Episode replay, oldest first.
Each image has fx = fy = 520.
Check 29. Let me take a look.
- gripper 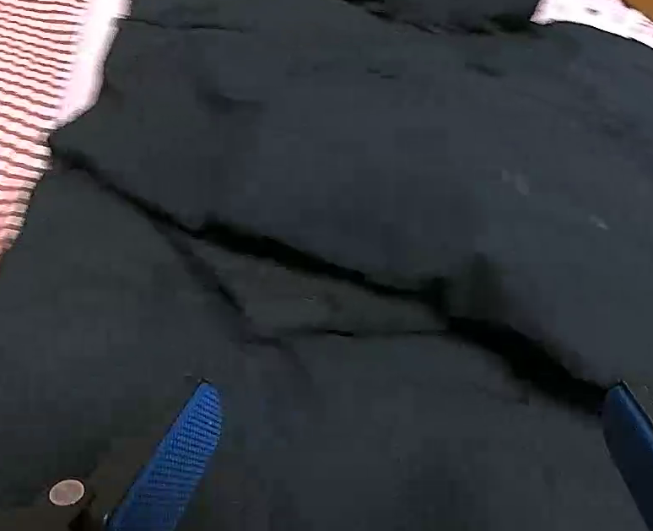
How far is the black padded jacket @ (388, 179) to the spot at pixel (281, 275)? roughly 7.5 centimeters
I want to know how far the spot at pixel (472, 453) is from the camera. roughly 17.4 centimeters
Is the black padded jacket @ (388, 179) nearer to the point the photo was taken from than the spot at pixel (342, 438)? no
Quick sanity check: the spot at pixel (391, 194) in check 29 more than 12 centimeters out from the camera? yes
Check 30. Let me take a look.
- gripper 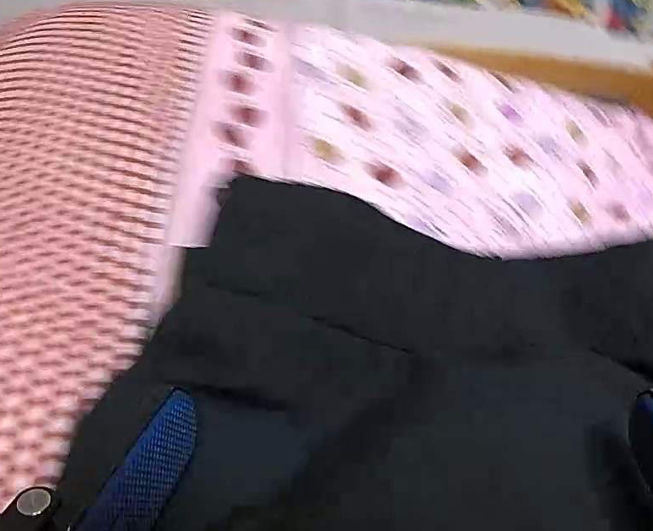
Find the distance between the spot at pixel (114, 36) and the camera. roughly 34.9 centimeters
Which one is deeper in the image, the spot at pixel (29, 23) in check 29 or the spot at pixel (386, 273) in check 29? the spot at pixel (29, 23) in check 29
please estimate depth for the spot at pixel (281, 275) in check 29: roughly 20.5 centimeters
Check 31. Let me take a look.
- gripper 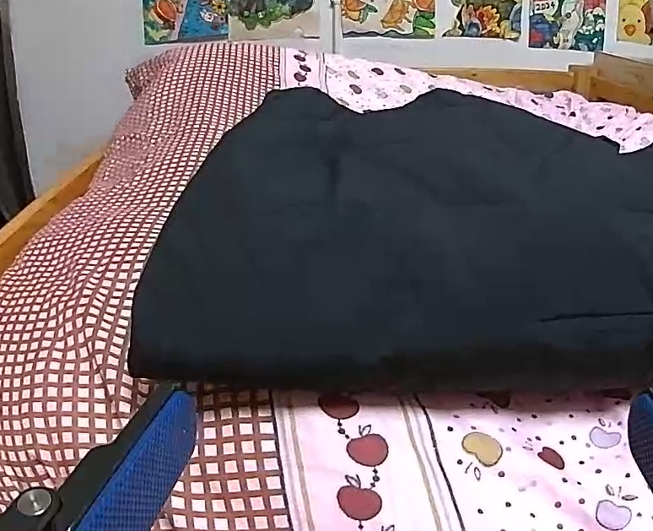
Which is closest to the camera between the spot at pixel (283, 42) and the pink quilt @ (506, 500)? the pink quilt @ (506, 500)
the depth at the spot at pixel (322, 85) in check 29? roughly 30.2 centimeters
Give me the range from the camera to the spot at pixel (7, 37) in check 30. roughly 35.1 centimeters
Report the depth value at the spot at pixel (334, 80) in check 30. roughly 39.3 centimeters
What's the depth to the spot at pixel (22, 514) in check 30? roughly 6.9 centimeters
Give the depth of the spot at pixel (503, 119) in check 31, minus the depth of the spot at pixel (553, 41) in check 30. -57.7 centimeters
